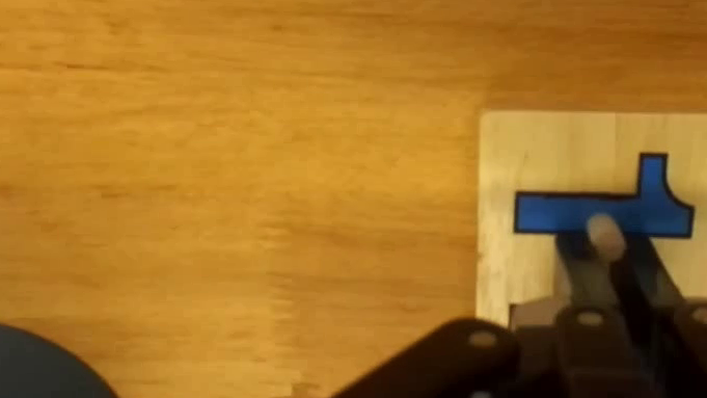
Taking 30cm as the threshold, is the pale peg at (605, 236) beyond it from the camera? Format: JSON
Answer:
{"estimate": false}
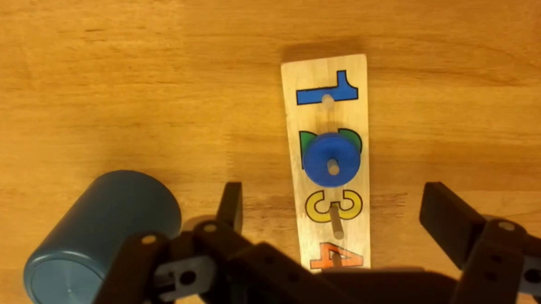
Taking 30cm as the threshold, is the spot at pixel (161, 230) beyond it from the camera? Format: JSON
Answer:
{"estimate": false}
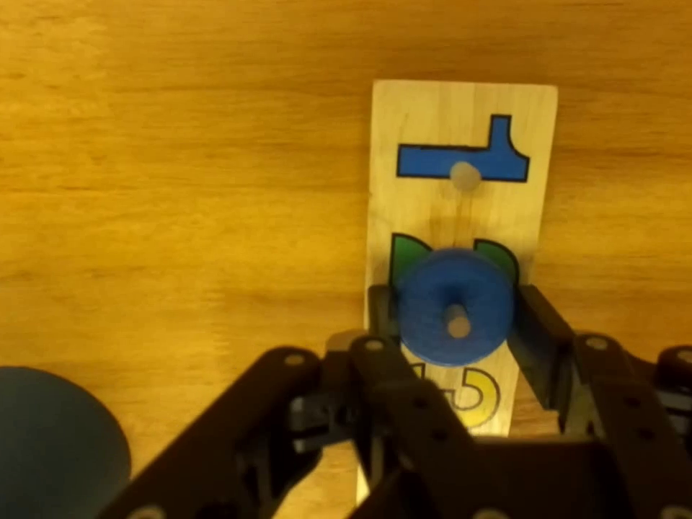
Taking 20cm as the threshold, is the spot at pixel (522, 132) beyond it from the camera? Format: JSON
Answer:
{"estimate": false}
